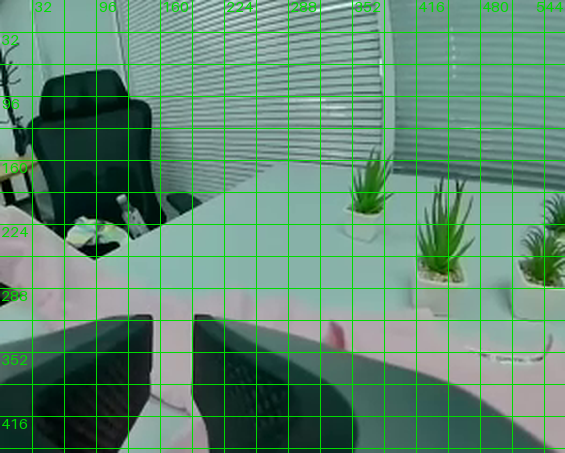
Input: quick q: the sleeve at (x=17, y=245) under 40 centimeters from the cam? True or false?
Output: True.
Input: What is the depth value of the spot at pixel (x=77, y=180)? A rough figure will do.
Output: Maybe 89 centimeters.
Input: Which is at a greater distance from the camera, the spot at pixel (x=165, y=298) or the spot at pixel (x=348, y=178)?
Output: That's the spot at pixel (x=348, y=178).
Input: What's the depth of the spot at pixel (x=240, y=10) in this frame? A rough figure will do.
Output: The depth is 75 centimeters.
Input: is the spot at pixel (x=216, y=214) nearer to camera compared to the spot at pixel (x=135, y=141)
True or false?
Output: True.
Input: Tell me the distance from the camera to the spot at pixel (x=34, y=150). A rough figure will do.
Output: I'd say 78 centimeters.
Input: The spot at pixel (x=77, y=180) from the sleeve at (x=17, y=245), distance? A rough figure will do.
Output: It's about 90 centimeters.
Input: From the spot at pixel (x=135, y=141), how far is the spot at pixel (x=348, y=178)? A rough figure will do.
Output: Close to 81 centimeters.
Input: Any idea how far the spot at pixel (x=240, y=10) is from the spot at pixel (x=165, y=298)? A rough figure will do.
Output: That's roughly 88 centimeters.
